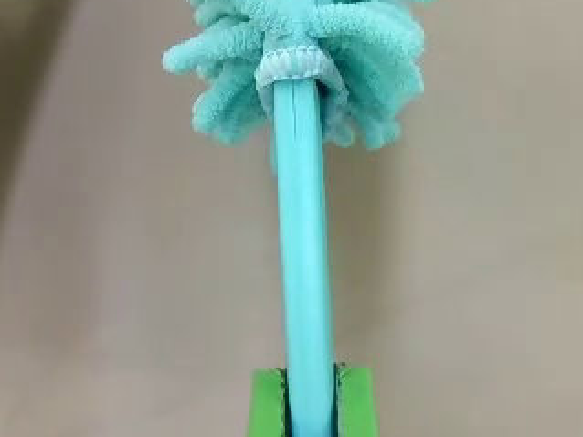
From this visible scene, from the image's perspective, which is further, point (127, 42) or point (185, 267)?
point (127, 42)

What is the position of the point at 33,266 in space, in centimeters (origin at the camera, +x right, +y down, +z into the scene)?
(-17.1, 3.2, 41.8)

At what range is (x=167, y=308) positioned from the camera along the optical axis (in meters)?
0.40

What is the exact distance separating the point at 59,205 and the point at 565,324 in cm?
33.6

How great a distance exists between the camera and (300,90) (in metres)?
0.14

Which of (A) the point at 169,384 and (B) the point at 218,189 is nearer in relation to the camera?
(A) the point at 169,384

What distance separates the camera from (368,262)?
1.323 feet

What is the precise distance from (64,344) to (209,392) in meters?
0.10

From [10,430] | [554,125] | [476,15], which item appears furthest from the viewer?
[476,15]

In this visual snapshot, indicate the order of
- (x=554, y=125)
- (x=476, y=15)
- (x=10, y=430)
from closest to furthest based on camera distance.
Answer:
(x=10, y=430) → (x=554, y=125) → (x=476, y=15)

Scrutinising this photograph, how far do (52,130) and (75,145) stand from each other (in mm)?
24

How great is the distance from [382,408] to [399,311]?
0.193 feet

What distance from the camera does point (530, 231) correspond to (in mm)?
402

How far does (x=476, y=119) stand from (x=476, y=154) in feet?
0.08

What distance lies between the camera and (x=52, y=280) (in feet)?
1.36

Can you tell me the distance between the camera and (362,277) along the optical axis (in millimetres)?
401

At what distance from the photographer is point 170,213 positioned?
1.382 ft

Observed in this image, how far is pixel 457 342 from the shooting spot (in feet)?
1.26

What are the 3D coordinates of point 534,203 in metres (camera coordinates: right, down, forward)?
(0.156, -0.009, 0.407)

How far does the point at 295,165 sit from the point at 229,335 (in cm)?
27.0

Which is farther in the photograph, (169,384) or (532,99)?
(532,99)

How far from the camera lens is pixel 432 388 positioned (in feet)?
1.24

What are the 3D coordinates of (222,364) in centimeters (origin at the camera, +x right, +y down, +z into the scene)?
(-4.1, 8.8, 39.1)
